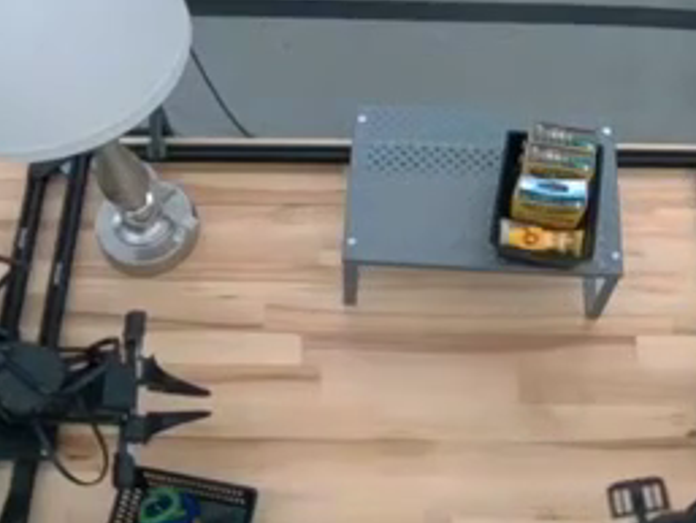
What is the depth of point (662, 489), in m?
0.814
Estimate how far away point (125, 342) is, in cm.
89.4
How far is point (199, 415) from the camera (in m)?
0.913
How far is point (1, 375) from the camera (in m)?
0.781
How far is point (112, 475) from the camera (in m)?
0.856
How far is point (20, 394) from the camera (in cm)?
77.9
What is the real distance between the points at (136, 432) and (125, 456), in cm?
2.9
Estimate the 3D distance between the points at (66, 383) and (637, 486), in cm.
56.8
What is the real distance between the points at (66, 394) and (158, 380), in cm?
9.1
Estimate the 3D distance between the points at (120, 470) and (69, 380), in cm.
10.4
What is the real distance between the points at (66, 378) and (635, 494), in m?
0.569
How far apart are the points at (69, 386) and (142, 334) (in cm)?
8.7
